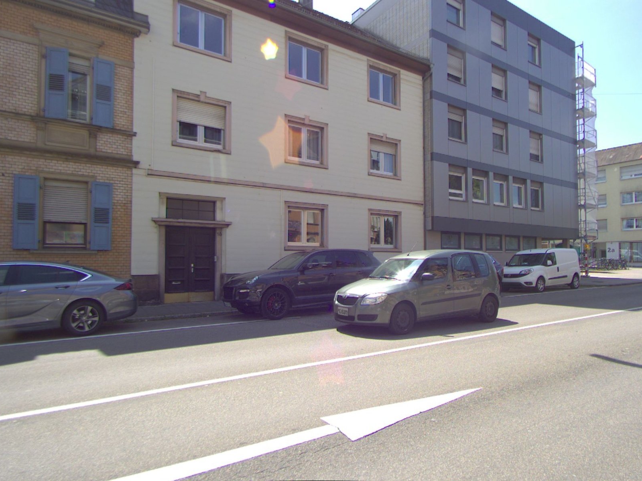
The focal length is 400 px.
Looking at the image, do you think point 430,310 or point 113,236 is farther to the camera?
point 113,236

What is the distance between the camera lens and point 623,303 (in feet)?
37.0

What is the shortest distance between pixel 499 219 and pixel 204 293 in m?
15.7

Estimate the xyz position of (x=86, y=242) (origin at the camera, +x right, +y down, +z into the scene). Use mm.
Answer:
(-6424, 50, 10819)

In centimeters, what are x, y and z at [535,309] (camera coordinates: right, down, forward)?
(553, 171, 1018)

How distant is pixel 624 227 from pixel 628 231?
71 centimetres

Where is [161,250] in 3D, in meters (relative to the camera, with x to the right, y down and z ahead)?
(-4.87, 0.30, 12.01)

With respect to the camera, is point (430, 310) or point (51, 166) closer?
point (430, 310)

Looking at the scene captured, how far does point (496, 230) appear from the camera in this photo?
20.6m

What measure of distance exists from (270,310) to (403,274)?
397cm

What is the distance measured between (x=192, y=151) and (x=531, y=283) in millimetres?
13984

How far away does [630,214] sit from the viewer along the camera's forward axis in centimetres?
4685

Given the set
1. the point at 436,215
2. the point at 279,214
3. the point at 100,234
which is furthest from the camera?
the point at 436,215

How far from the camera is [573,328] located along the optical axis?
7609 mm

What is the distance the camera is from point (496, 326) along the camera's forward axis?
7851 millimetres

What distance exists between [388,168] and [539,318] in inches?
409

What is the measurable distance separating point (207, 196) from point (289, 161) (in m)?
3.27

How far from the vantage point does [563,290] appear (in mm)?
15707

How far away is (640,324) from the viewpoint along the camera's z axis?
26.3ft

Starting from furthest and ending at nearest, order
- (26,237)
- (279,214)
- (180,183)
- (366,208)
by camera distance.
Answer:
(366,208) → (279,214) → (180,183) → (26,237)

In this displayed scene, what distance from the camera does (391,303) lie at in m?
7.49

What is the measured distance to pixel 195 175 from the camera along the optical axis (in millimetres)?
12409

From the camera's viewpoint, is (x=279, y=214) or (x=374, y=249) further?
(x=374, y=249)
